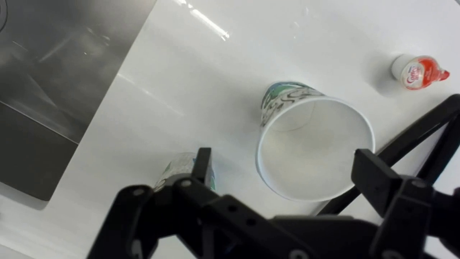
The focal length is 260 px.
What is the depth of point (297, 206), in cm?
35.7
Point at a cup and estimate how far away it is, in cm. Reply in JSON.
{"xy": [315, 130], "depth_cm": 30.0}
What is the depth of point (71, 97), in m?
0.472
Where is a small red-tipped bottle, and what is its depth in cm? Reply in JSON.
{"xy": [417, 71], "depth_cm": 25.6}
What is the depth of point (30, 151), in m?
0.440
